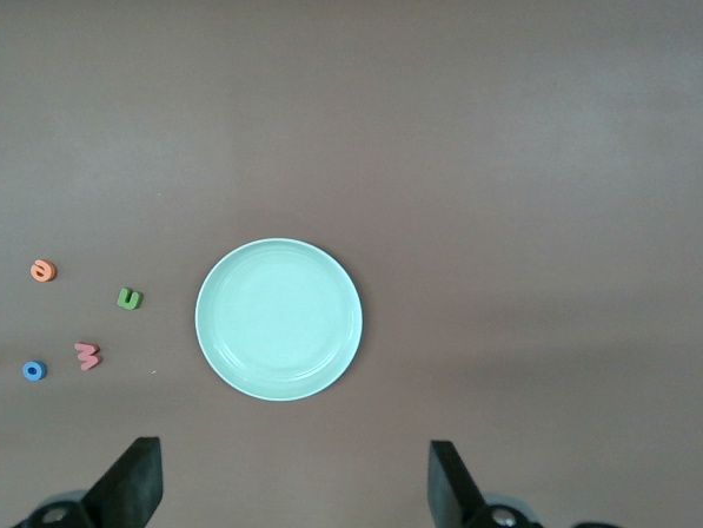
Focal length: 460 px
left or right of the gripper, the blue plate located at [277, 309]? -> left
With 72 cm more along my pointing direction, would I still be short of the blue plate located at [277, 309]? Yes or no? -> no
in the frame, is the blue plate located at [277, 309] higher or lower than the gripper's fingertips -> higher
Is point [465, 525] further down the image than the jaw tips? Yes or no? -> yes
